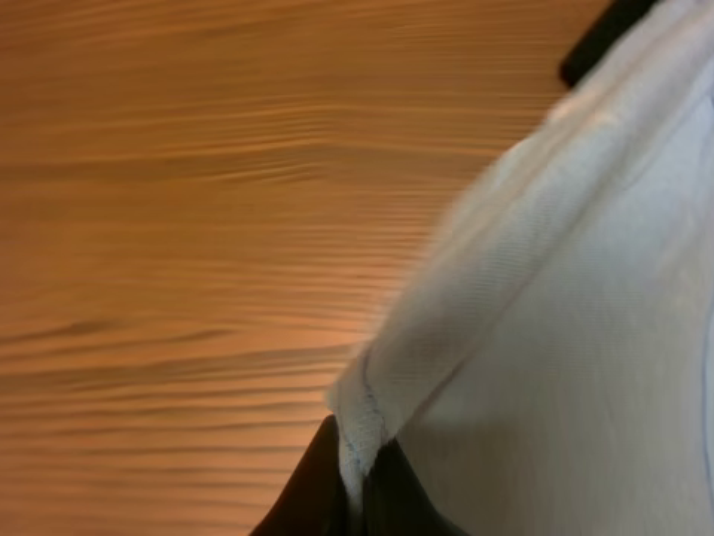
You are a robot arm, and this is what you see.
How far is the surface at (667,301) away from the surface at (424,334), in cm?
They're about 10.7 centimeters apart.
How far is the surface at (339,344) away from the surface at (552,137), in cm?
They're about 14.5 centimeters apart.
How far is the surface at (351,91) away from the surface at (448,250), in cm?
They're about 10.4 centimeters apart.
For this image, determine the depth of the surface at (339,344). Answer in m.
Its depth is about 0.235 meters.
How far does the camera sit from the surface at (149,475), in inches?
Approximately 9.4 inches.
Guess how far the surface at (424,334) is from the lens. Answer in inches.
The depth is 9.0 inches.
